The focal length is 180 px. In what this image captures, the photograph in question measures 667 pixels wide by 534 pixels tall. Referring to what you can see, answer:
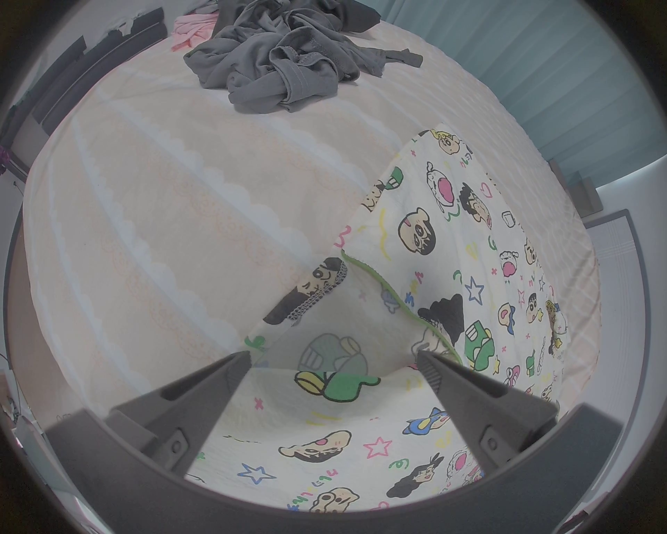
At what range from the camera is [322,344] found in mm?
110

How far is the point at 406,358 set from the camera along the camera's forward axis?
120mm

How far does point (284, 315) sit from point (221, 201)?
0.09m

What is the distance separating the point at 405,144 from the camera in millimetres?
160

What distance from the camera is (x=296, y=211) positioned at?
12.2 centimetres

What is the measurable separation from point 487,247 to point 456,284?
0.08 metres

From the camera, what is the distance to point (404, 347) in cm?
12.1

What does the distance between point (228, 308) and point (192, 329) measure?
29 mm

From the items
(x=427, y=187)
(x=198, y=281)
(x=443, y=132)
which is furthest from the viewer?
(x=443, y=132)

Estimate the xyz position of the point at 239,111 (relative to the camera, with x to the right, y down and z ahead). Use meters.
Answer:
(-0.089, -0.148, 0.125)

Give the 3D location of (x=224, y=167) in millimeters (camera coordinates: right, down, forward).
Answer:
(-85, -78, 116)

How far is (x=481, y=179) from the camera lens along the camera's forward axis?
180 mm

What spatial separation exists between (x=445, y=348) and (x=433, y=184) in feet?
0.51

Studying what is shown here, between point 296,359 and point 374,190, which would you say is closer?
point 296,359

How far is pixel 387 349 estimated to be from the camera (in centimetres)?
11.8

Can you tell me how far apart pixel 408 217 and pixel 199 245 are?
0.16 metres

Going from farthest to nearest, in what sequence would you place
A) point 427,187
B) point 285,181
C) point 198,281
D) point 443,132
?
point 443,132 → point 427,187 → point 285,181 → point 198,281

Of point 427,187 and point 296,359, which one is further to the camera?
point 427,187

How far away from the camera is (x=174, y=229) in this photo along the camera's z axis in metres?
0.10

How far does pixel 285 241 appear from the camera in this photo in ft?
0.38

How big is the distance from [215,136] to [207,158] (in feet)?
0.09

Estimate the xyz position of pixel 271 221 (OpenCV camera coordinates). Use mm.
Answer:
(-42, -31, 117)
